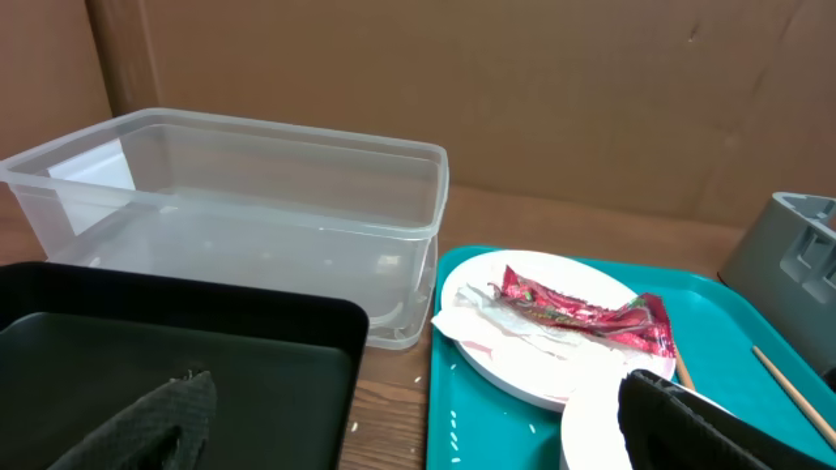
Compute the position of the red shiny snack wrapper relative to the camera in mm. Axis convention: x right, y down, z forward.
(155, 65, 306)
